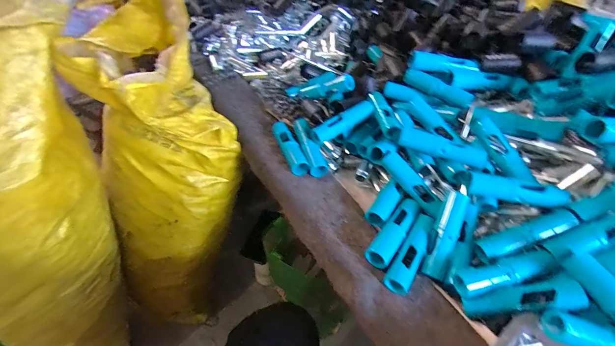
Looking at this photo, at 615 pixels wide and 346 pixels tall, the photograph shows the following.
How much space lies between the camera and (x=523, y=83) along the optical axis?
527mm

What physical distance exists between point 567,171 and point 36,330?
0.902 metres

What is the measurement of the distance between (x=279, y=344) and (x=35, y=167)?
442 mm

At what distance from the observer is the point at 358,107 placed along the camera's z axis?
537 millimetres

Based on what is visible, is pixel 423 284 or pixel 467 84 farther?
pixel 467 84

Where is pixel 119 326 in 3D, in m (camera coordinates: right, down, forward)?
(-0.451, 0.369, 0.716)

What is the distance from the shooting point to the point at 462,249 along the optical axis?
15.47 inches

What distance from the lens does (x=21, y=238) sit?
1.377 ft

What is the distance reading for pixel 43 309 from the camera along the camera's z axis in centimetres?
51.7

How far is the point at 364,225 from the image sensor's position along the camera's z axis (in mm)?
438

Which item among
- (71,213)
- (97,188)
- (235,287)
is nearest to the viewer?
(71,213)

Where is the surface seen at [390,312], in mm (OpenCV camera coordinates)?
(103, 172, 369)

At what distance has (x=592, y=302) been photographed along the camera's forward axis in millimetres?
319

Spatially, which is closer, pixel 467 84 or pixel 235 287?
pixel 467 84

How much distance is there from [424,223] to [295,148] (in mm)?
243

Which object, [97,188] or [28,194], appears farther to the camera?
[97,188]

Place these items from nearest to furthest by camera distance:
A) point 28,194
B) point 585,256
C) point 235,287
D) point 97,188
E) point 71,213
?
point 585,256
point 28,194
point 71,213
point 97,188
point 235,287

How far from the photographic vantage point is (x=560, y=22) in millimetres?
541

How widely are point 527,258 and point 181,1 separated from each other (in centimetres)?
70.0

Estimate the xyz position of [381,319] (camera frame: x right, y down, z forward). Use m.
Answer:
(0.092, 0.182, 0.370)

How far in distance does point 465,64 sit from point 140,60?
69.7 cm

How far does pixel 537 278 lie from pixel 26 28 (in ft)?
2.274

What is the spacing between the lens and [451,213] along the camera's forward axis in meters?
0.408
